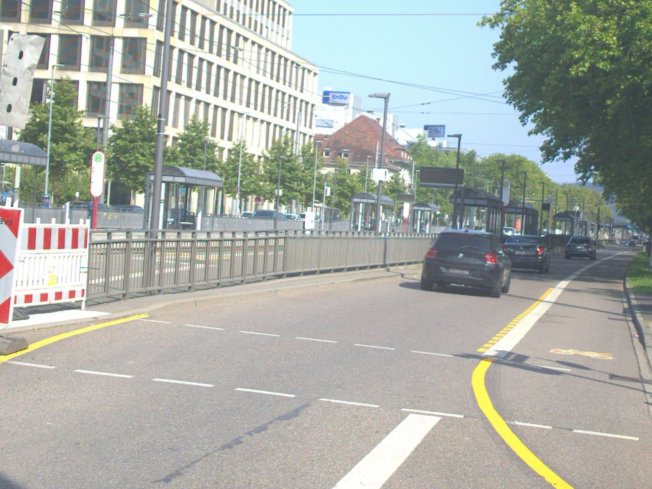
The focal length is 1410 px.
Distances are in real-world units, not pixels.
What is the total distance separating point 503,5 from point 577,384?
36590 millimetres

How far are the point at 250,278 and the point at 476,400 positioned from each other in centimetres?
1184

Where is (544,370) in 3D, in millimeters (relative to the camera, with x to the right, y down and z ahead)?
(2162, 1236, 13966)

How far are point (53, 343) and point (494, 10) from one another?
125 feet

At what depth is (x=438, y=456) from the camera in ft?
27.9

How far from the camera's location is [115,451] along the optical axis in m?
7.81

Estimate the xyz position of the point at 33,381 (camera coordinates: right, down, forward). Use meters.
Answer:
(-2.10, 0.98, 10.19)

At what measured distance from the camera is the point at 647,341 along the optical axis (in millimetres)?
19131

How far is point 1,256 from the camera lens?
12593 millimetres

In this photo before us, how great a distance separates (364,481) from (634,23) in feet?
116

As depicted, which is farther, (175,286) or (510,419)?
(175,286)

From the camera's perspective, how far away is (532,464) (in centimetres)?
850

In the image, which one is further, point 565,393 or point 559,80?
point 559,80

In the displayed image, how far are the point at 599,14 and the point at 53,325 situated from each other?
95.5 ft

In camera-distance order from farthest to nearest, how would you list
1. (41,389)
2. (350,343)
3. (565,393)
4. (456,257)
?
(456,257) > (350,343) > (565,393) > (41,389)

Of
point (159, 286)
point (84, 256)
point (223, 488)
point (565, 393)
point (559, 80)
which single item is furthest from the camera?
point (559, 80)

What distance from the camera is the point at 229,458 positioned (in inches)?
309

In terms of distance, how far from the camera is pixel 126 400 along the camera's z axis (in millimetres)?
9539

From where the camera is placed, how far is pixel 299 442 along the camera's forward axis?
335 inches

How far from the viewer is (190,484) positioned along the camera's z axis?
7.06 meters

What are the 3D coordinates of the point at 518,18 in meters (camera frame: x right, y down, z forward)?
(6.48, -7.56, 47.53)

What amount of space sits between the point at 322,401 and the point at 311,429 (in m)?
1.28

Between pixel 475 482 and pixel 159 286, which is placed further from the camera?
pixel 159 286
